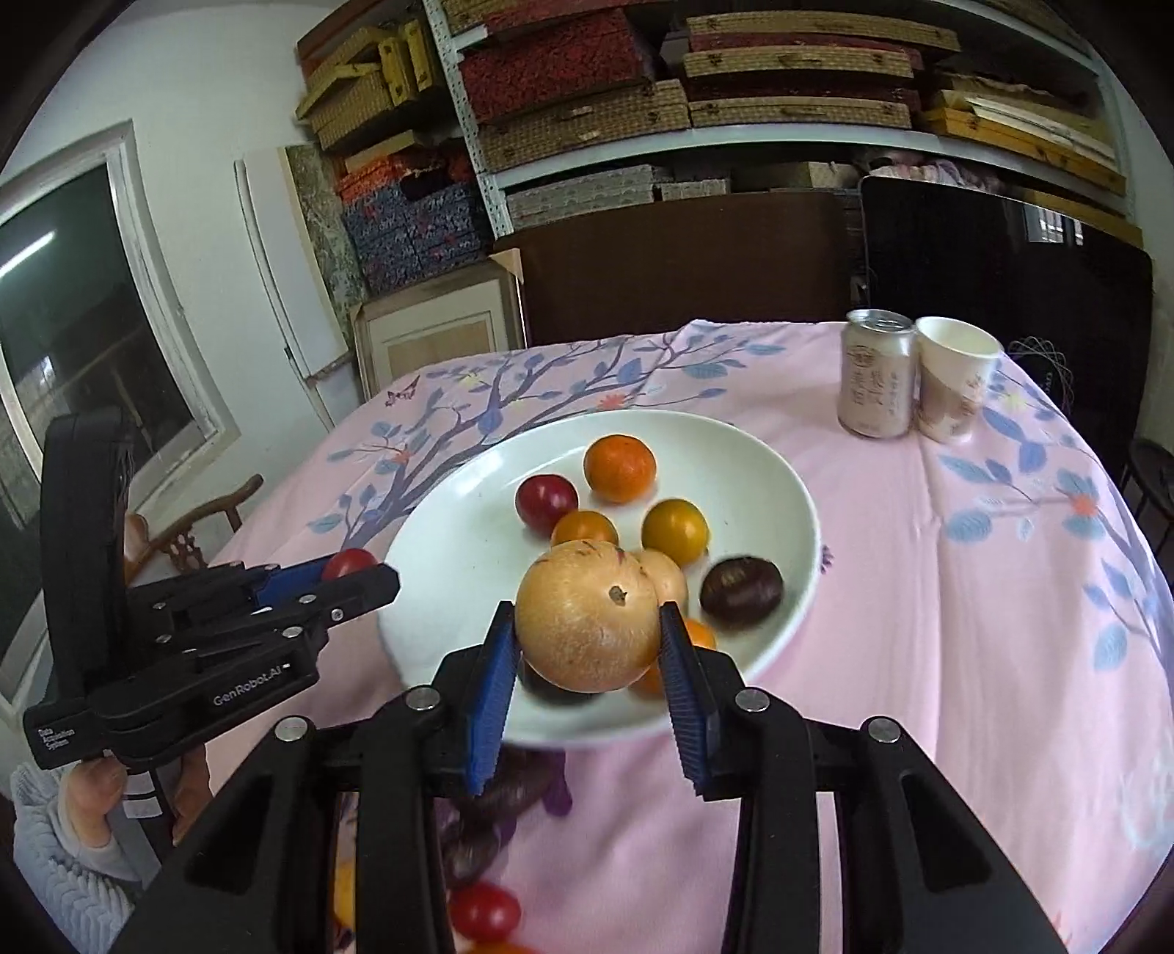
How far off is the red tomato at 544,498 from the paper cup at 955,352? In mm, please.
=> ~302 millimetres
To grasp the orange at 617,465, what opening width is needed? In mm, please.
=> ~44 millimetres
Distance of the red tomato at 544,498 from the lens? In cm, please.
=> ~27.7 centimetres
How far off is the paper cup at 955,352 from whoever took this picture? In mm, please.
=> ~222 millimetres
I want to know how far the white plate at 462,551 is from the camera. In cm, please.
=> ~30.0 centimetres
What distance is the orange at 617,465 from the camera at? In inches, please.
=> ~11.1 inches
